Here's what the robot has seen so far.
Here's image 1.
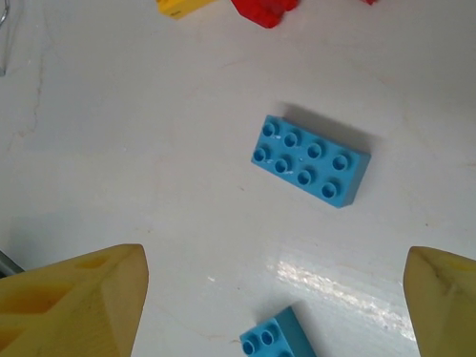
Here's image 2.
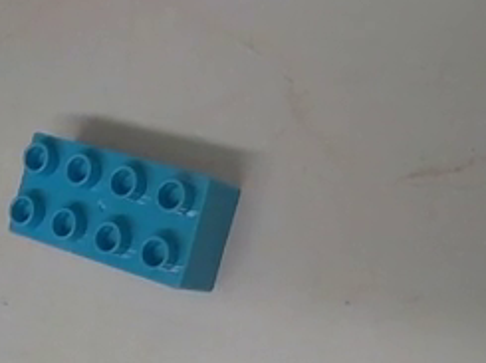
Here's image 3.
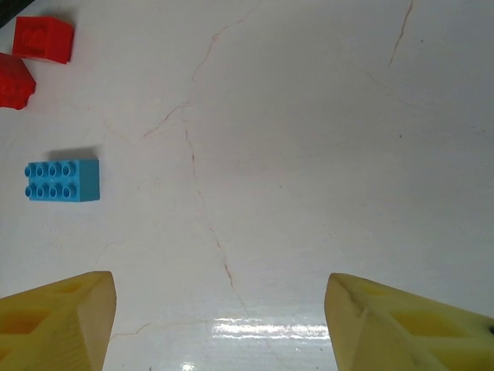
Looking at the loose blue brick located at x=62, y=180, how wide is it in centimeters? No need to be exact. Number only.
3

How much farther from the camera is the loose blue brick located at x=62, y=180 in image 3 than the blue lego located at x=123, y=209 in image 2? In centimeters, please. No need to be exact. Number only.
4

